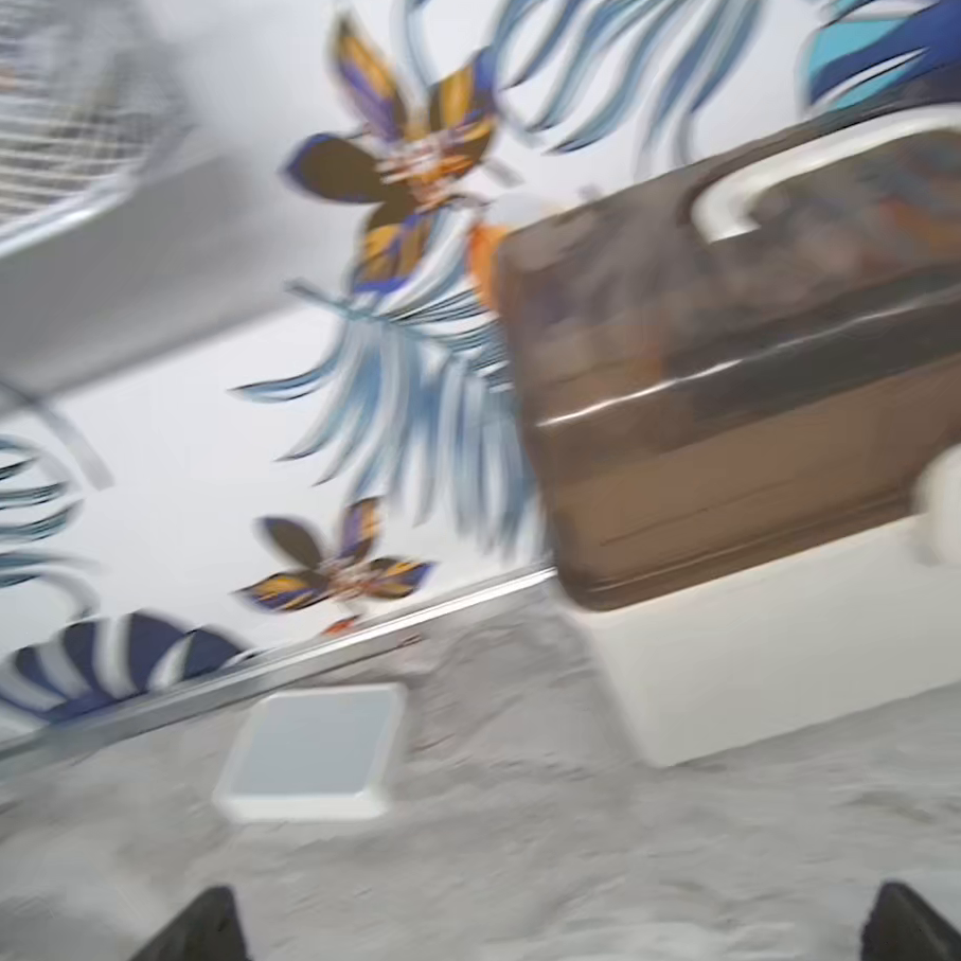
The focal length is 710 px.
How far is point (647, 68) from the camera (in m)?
0.362
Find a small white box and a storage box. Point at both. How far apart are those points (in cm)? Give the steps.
Small white box: pixel (319, 737), depth: about 42.3 cm
Storage box: pixel (941, 371), depth: about 24.7 cm
Difference across the image: about 32.3 cm
Depth difference = 42.3 - 24.7 = 17.6 cm
Distance = sqrt(difference across the image^2 + depth difference^2) = sqrt(32.3^2 + 17.6^2) = 36.8 cm
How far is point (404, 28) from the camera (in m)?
0.340
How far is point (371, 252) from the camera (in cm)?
39.7
